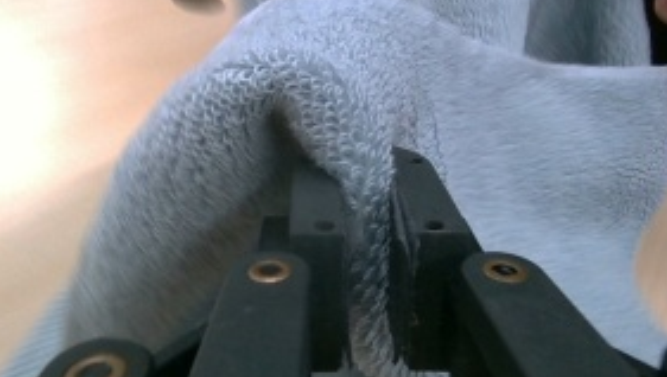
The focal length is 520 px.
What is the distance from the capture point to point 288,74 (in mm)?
94

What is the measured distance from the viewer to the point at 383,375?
0.10 m

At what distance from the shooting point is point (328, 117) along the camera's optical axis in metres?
0.10

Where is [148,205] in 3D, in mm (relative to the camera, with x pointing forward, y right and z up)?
(103, -38, -3)

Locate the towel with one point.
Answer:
[471, 110]

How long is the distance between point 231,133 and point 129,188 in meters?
0.03

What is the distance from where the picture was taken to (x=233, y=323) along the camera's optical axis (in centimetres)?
6.1

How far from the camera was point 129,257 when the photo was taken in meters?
0.11

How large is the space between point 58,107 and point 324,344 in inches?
11.07

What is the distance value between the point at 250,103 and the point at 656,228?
1.237ft

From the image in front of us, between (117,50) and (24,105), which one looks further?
(117,50)

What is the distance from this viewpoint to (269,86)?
0.310 feet

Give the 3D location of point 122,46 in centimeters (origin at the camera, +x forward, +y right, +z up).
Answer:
(36.1, -15.4, 10.4)

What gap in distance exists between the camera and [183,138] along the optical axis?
0.10 m

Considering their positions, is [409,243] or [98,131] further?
[98,131]

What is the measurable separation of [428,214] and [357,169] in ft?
0.06

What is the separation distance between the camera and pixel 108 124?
29.8 centimetres
